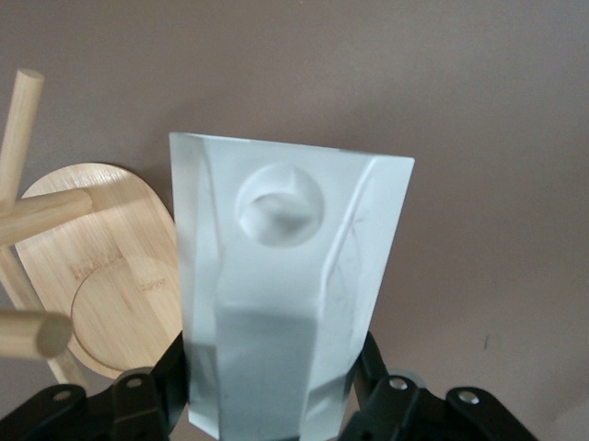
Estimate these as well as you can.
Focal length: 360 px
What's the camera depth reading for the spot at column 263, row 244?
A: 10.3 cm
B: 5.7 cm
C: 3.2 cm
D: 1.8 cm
A
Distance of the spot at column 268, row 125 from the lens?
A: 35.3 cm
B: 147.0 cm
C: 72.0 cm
A
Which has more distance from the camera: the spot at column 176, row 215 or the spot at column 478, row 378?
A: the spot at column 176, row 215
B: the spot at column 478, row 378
B
